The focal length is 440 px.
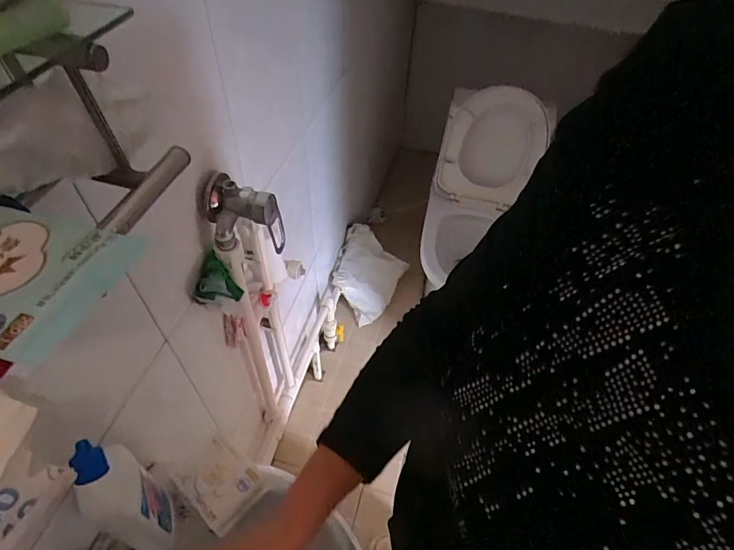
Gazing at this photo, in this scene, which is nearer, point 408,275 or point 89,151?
point 89,151

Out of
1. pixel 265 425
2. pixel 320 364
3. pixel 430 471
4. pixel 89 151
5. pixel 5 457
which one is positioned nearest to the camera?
pixel 5 457

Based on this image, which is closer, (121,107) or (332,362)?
(121,107)

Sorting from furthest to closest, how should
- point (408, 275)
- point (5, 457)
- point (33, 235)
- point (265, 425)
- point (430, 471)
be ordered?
point (408, 275) > point (265, 425) > point (430, 471) > point (33, 235) > point (5, 457)

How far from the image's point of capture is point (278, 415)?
120.0cm

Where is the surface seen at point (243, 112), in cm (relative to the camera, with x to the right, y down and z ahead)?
(-24.6, -32.4, 88.0)

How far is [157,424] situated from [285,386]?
0.57 m

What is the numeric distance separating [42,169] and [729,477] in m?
0.41

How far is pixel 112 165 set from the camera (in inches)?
13.11

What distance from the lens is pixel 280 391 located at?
1.24 meters

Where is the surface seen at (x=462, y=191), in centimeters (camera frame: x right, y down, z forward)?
(35.2, -30.9, 163.8)

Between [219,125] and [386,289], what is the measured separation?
1.01 m

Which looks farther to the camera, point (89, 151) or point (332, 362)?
point (332, 362)

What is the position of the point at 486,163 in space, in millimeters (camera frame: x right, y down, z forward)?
(431, -402, 1599)

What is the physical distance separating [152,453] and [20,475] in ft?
1.72

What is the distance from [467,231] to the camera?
1.56 meters

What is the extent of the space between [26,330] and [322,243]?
1426 mm

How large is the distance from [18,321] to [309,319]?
1.33m

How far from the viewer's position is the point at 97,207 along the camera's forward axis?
449mm

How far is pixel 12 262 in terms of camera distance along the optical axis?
10.70 inches

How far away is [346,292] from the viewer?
163.6 cm

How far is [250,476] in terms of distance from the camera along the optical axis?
618mm

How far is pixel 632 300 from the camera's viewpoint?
0.710 ft
